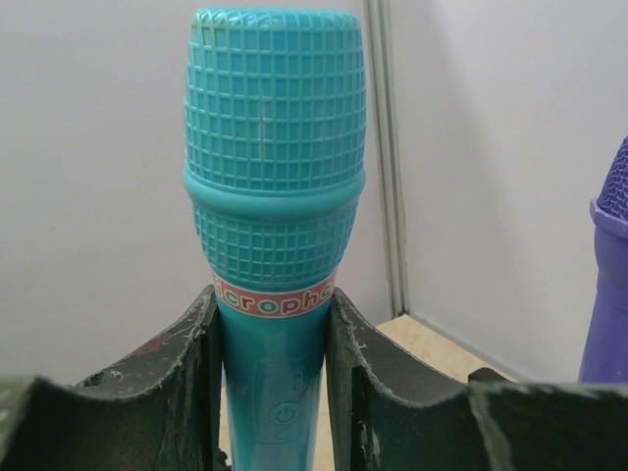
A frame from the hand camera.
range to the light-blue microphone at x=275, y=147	87 mm
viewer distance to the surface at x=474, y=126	652 mm
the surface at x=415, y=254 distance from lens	856 mm
